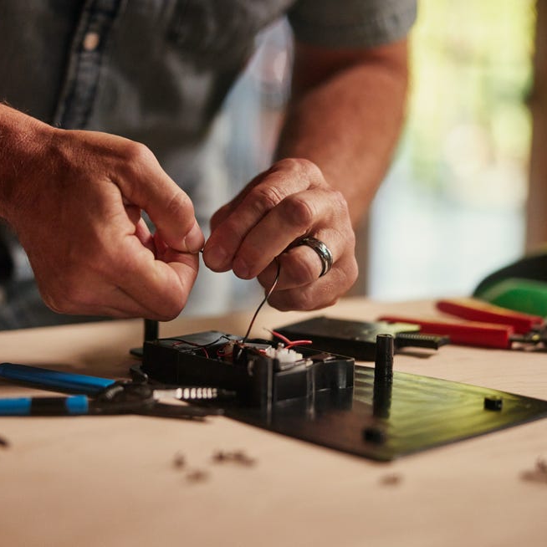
Please report the distance between the lens and the thin wire at x=262, y=304.
A. 116.7cm
B. 67.5cm
B.

